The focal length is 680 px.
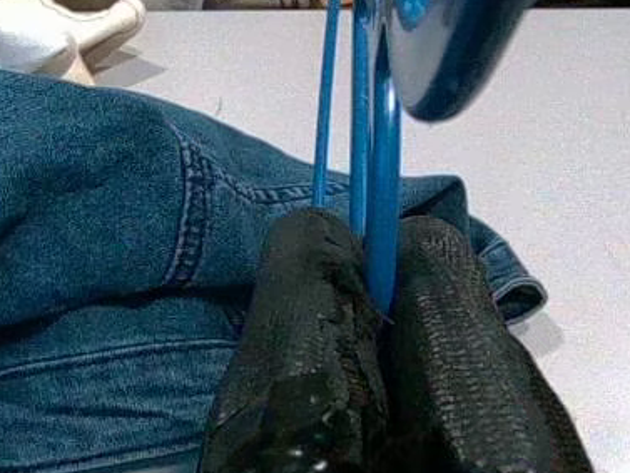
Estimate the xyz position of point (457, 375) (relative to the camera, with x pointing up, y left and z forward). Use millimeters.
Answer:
(-13, -13, 63)

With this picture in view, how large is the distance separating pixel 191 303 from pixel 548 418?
183 millimetres

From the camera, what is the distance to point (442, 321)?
0.069 metres

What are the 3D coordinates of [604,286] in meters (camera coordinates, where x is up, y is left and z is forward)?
(-0.022, -0.130, 0.306)

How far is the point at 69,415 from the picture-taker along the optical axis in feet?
0.697

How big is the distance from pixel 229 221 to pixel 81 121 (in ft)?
0.192

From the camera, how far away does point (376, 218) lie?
0.077 metres

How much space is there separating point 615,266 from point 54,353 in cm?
24.7

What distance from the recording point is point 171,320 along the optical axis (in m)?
0.228

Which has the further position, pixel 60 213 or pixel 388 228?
pixel 60 213

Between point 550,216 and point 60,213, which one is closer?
point 60,213

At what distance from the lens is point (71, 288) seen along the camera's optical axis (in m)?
0.205

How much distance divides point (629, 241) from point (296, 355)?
12.43 inches

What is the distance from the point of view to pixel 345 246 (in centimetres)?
8.0

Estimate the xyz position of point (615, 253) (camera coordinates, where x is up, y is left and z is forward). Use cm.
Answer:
(-0.8, -14.5, 32.8)

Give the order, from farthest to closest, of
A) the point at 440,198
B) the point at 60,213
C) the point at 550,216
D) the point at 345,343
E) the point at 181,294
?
the point at 550,216 → the point at 440,198 → the point at 181,294 → the point at 60,213 → the point at 345,343

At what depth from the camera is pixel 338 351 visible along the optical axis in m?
0.063

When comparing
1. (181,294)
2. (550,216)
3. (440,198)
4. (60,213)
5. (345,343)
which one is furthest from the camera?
(550,216)

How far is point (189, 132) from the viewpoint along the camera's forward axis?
257 millimetres

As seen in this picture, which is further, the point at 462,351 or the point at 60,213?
the point at 60,213

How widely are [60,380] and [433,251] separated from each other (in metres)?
0.165

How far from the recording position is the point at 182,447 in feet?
0.718

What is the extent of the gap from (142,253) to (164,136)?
3.8cm
